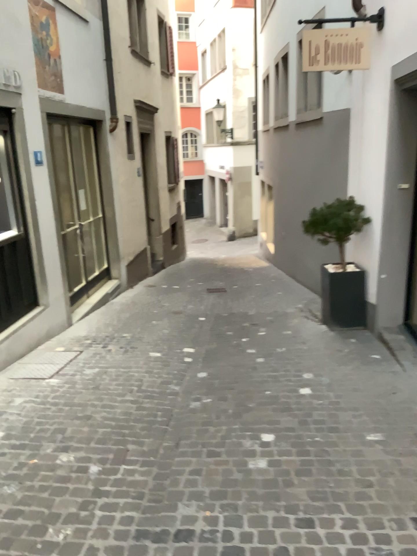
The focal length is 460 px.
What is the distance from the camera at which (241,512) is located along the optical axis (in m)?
2.28

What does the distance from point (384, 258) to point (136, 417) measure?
9.60ft

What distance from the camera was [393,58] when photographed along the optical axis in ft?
13.9

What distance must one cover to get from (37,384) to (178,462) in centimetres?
175

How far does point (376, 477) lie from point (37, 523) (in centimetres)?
174

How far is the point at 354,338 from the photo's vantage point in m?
4.97

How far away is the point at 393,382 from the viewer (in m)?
3.78

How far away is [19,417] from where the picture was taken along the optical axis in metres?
3.35

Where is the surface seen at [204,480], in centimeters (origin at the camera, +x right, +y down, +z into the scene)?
(-3, 112, 257)

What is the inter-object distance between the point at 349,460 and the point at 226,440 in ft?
2.51

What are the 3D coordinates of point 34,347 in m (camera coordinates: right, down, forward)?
(-1.88, 0.76, 4.99)

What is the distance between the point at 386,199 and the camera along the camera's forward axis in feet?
15.0

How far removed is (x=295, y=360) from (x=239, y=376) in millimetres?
644

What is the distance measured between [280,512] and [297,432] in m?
0.81

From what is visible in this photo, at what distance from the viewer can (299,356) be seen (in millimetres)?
4520

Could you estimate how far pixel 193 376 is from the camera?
13.5ft

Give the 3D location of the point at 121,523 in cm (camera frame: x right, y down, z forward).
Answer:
(-42, 119, 224)

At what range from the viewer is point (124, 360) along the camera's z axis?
4516 millimetres
